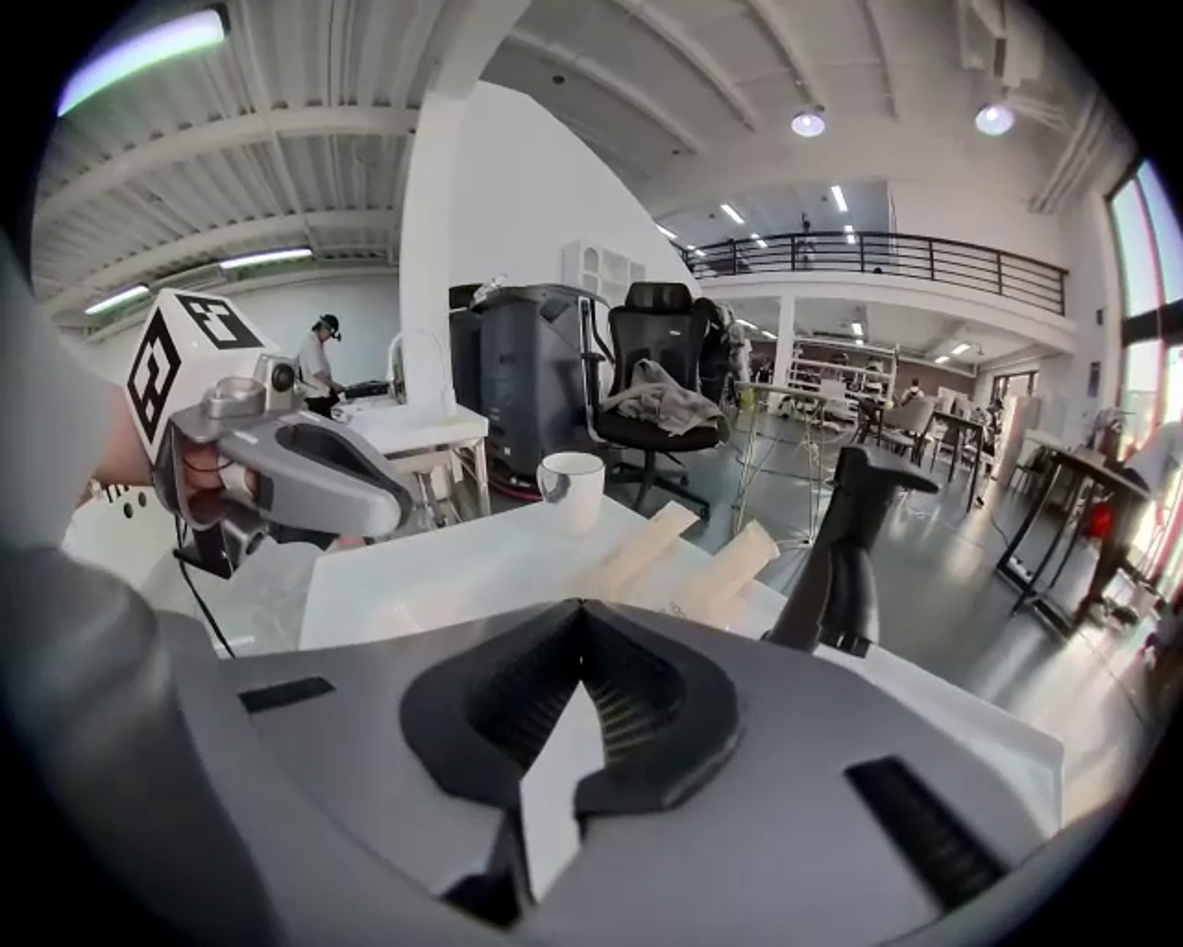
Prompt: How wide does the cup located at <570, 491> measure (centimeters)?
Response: 7.4 cm.

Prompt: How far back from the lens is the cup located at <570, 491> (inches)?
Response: 12.2 in.

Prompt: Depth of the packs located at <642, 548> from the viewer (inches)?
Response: 11.8 in.

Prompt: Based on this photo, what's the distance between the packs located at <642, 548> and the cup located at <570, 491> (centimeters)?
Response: 10.3 cm.

